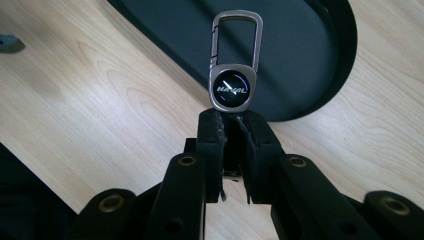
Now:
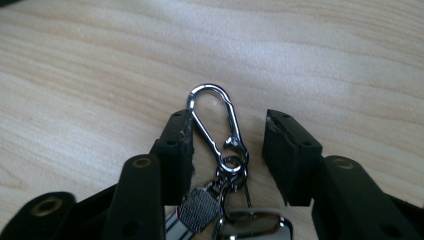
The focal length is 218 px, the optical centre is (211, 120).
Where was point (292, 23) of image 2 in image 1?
[387, 175]
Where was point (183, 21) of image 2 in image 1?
[338, 156]
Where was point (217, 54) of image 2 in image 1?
[348, 177]
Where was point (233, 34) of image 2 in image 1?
[358, 170]
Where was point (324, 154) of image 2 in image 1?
on the gripper
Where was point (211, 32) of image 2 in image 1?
[349, 166]
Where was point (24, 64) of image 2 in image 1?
hidden
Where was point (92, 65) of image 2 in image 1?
hidden
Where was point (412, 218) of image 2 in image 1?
on the gripper
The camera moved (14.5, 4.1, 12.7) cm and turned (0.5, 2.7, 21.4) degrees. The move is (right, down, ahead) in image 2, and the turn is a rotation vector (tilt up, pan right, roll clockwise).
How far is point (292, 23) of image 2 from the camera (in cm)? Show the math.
In image 1: (387, 175)
Lens distortion: small
Corrected for the turn = (387, 175) rotated by (-0.5, -2.7, -21.4) degrees = (379, 111)
Shift in y = 111 - 23 = 88 px
Pixels from centre = 111 - 120 = -9 px
Depth = (focal length * move down - pixels from centre * move ahead) / shift = (218 * 4.1 - (-9) * 12.7) / 88 = (893.8 - (-114.3)) / 88 = 1008.1 / 88 = 11.5 cm
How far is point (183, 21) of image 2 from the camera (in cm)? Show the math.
In image 1: (338, 156)
Lens distortion: small
Corrected for the turn = (338, 156) rotated by (-0.5, -2.7, -21.4) degrees = (329, 111)
Shift in x = 329 - 183 = 146 px
Pixels from centre = 329 - 211 = 118 px
Depth = (focal length * move right - pixels from centre * move ahead) / shift = (218 * 14.5 - 118 * 12.7) / 146 = (3161 - 1498.6) / 146 = 1662.4 / 146 = 11.4 cm
